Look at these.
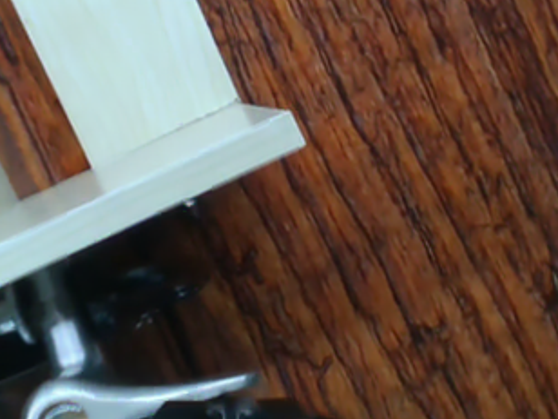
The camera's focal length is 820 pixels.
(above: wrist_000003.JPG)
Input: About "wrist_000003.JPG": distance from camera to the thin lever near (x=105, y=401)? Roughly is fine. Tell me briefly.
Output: Close to 24cm.
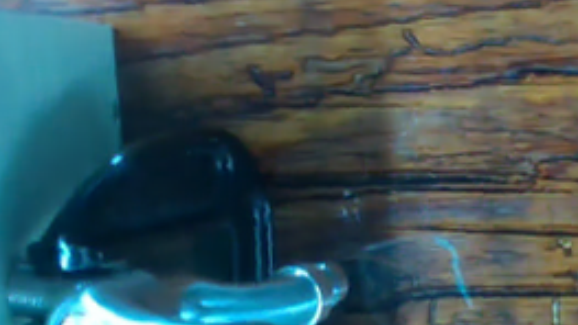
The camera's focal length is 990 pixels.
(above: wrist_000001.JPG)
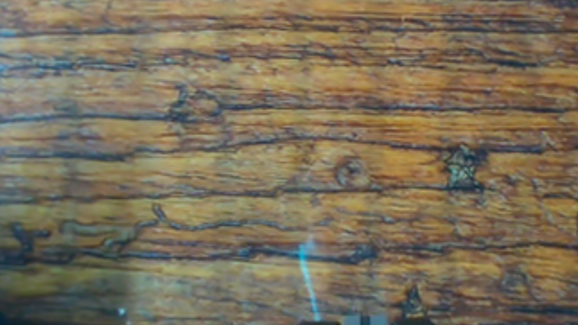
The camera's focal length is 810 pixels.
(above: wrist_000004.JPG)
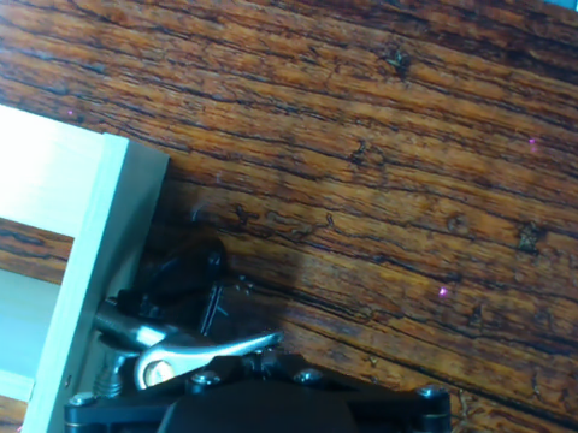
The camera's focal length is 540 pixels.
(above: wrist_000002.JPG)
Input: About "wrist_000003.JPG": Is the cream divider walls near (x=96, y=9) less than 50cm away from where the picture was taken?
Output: yes
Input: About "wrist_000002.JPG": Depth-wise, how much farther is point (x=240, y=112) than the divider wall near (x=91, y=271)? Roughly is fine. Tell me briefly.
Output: by 17cm
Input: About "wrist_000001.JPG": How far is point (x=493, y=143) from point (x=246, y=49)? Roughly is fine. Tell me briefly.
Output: Somewhere around 9cm.
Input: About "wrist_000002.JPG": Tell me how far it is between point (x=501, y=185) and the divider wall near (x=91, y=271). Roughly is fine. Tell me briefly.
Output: Somewhere around 33cm.
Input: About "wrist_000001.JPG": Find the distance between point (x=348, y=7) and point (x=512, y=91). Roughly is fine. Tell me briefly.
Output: 6cm
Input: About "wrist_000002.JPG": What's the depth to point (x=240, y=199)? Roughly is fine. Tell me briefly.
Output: Estimated at 43cm.
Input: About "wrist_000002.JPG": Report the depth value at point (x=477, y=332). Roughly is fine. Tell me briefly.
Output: 45cm from the camera.
